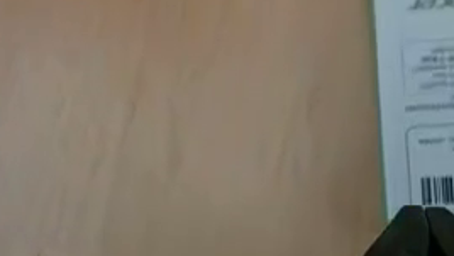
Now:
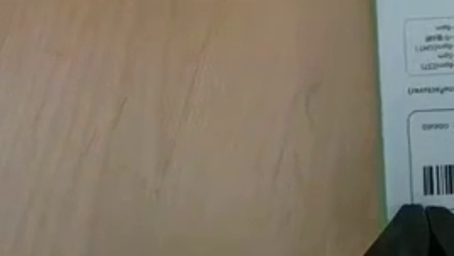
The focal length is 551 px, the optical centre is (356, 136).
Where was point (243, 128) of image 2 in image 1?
[247, 129]
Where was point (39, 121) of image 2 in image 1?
[58, 120]
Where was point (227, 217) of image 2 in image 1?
[232, 212]
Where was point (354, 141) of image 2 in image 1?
[351, 143]
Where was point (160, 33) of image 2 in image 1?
[170, 38]
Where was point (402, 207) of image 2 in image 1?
on the gripper
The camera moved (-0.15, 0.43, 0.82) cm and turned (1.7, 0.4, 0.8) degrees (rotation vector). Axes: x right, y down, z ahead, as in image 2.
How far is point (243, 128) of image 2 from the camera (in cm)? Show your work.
Same point in image 1: (247, 129)
Lens distortion: small
With the camera's turn undone = (247, 129) rotated by (-1.7, -0.4, -0.8) degrees = (243, 147)
Shift in y = 147 − 128 = 19 px
Pixels from centre = 147 − 136 = 11 px
Depth = (focal length × move down − pixels from centre × move ahead) / shift = (551 × 0.43 − 11 × 0.82) / 19 = (236.93 − 9.02) / 19 = 227.91 / 19 = 12.0 cm
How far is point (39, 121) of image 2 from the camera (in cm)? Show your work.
Same point in image 1: (58, 120)
Lens distortion: small
With the camera's turn undone = (58, 120) rotated by (-1.7, -0.4, -0.8) degrees = (53, 141)
Shift in y = 141 − 121 = 20 px
Pixels from centre = 141 − 136 = 5 px
Depth = (focal length × move down − pixels from centre × move ahead) / shift = (551 × 0.43 − 5 × 0.82) / 20 = (236.93 − 4.1) / 20 = 232.83 / 20 = 11.6 cm
